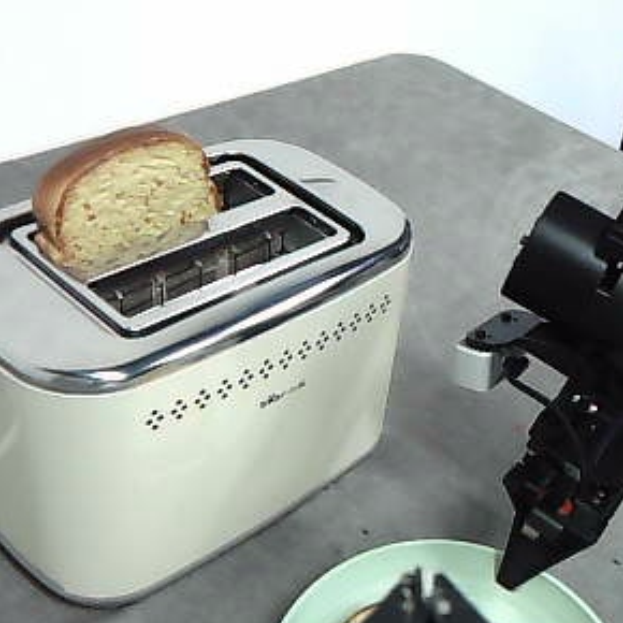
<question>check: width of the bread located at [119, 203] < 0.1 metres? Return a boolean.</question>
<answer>true</answer>
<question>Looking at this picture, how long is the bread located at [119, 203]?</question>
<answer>0.097 metres end to end.</answer>
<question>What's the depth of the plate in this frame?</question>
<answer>Maybe 0.579 metres.</answer>
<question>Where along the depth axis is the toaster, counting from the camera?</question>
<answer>Maybe 0.456 metres.</answer>
